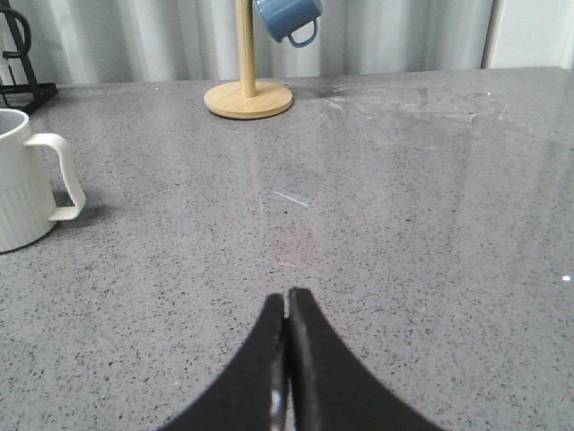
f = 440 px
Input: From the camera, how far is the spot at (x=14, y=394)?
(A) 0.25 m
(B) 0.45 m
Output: (A) 0.25 m
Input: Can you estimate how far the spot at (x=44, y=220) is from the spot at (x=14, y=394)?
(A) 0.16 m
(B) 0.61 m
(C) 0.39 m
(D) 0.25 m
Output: (A) 0.16 m
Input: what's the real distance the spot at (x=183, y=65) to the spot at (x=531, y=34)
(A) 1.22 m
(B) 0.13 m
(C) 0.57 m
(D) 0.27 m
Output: (C) 0.57 m
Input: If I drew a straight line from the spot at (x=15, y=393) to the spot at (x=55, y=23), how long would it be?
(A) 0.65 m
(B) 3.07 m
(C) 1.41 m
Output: (A) 0.65 m
